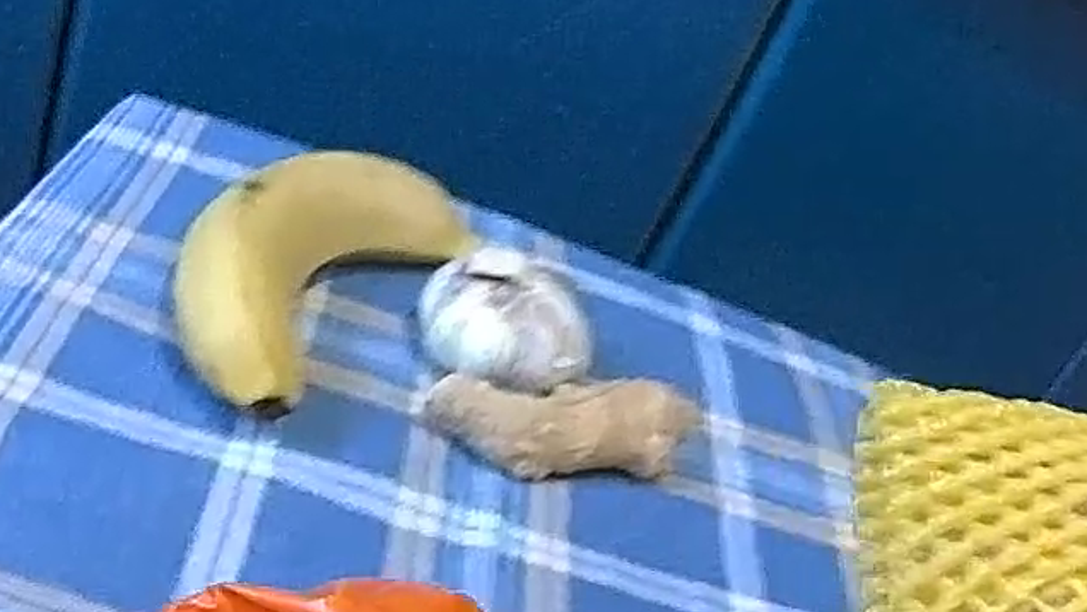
Q1. Determine the physical width of the garlic bulb at pixel (498, 317).
A1. About 5.5 cm across.

Q2. dist the banana at pixel (279, 224) to the garlic bulb at pixel (498, 317)?
A2. That's roughly 7.2 cm.

